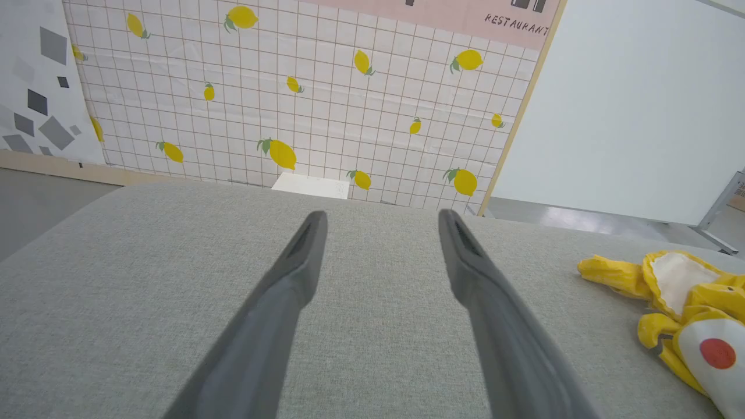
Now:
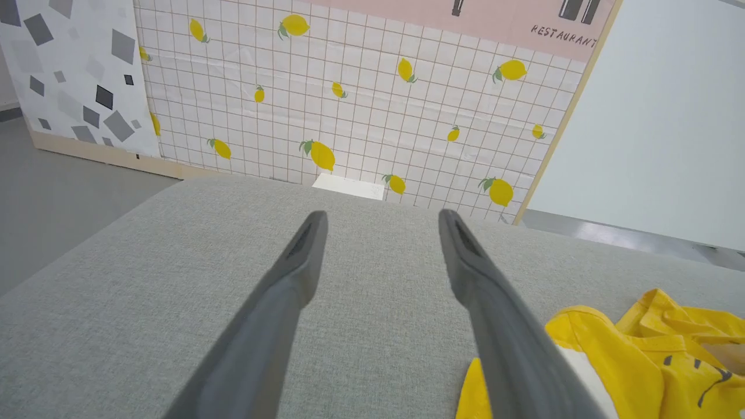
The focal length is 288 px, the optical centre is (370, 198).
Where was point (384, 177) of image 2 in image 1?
[348, 173]
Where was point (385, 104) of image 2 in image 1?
[344, 98]
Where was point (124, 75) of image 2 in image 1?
[58, 77]
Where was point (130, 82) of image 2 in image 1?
[65, 85]
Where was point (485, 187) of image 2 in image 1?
[450, 178]
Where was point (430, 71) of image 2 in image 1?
[387, 62]
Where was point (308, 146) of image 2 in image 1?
[266, 145]
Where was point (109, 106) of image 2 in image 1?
[43, 111]
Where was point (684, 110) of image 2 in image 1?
[634, 95]
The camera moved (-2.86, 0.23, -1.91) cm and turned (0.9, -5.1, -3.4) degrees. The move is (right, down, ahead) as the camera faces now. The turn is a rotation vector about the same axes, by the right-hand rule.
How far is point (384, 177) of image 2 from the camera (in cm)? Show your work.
Same point in image 1: (348, 173)
Lens distortion: small
With the camera's turn undone = (348, 173) rotated by (-0.9, 5.1, 3.4) degrees = (375, 177)
Disparity in x = 375 - 384 = -9 px, too small to triangulate
Depth ~ 94.8 cm
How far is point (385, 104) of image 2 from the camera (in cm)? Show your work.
Same point in image 1: (344, 98)
Lens distortion: small
With the camera's turn undone = (344, 98) rotated by (-0.9, 5.1, 3.4) degrees = (376, 103)
Disparity in x = 376 - 385 = -9 px, too small to triangulate
Depth ~ 83.6 cm
